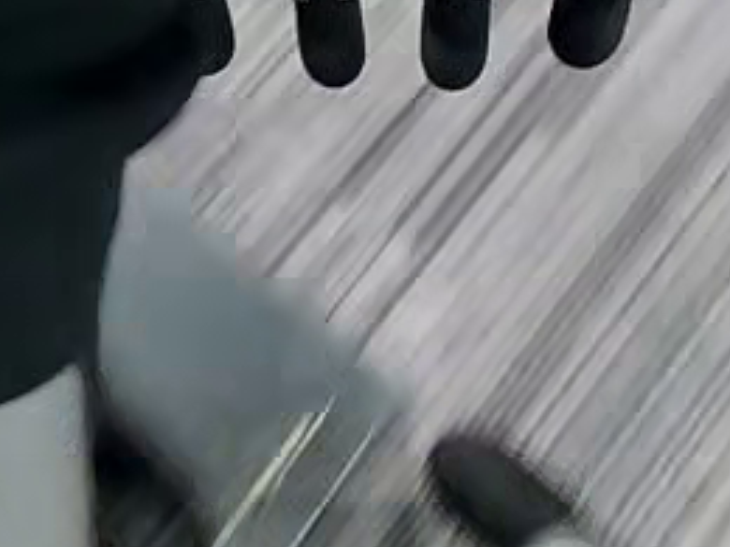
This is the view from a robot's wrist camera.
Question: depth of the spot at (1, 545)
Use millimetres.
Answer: 104 mm

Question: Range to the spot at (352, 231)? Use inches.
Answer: 26.2 in

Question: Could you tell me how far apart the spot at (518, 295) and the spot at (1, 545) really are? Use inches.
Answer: 21.5 in

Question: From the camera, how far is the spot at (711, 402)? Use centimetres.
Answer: 59.6 cm

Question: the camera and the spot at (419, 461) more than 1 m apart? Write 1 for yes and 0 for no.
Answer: 0

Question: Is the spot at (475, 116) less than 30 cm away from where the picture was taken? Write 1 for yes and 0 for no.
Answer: 0

